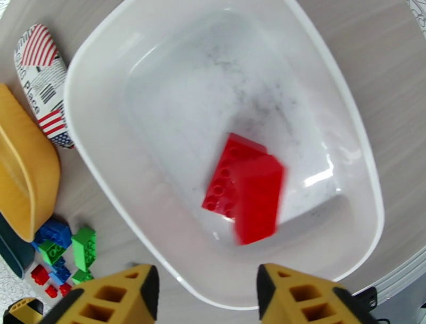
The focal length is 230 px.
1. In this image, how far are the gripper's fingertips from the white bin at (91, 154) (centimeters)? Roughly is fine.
11 centimetres.
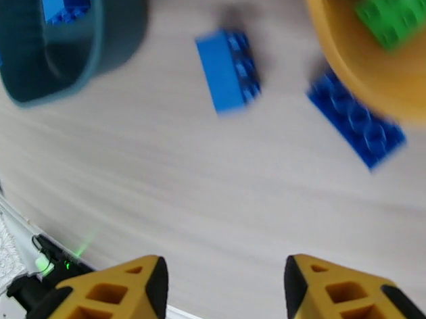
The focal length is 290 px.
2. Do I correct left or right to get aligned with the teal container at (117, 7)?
Left.
